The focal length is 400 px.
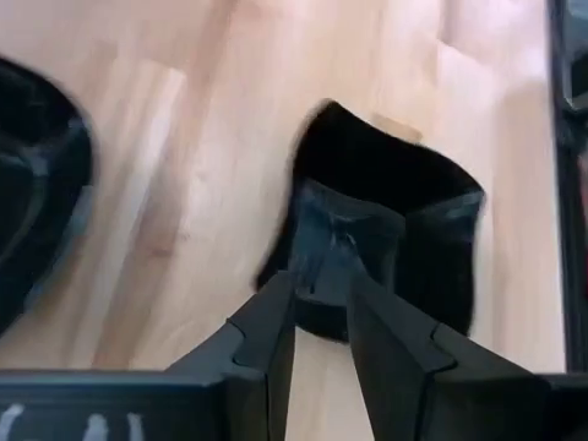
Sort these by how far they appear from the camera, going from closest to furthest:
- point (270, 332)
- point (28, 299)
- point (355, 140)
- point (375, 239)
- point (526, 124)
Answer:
point (270, 332) < point (28, 299) < point (355, 140) < point (375, 239) < point (526, 124)

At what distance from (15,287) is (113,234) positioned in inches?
1.57

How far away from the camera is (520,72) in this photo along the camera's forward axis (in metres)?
0.270

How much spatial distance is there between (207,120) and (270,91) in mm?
36

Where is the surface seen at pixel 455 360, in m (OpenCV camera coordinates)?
(0.025, 0.022, 0.061)

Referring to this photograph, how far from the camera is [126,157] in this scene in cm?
15.8

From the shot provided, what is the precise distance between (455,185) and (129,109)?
0.144 m

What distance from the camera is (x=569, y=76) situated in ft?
0.875

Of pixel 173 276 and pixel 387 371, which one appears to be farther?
pixel 173 276

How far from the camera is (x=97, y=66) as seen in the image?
0.164m

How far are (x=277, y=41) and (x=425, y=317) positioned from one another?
0.558ft

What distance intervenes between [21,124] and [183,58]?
0.246 feet

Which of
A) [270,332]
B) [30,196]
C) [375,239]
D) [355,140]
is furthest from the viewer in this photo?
[375,239]

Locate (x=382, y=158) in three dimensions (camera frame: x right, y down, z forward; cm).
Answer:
(3.8, -2.7, 17.2)

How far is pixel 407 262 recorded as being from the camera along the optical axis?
187 millimetres

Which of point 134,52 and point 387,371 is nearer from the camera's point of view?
point 387,371

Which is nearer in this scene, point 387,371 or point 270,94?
point 387,371

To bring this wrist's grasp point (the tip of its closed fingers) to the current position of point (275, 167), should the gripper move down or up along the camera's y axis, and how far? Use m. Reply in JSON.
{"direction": "up", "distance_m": 0.044}

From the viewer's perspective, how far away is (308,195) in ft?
0.601

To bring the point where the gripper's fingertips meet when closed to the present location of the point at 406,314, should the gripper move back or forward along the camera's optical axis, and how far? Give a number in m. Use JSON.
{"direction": "back", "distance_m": 0.031}

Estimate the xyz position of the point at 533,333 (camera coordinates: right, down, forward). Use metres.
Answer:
(0.130, 0.062, 0.215)

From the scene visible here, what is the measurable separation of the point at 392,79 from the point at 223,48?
9.6 cm

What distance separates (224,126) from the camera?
0.585 feet

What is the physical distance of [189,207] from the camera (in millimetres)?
163

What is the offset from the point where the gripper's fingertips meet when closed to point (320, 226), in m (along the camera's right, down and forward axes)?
(0.003, -0.018, 0.072)

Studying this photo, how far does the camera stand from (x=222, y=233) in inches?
6.50

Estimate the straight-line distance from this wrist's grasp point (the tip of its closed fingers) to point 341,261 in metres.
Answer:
0.072
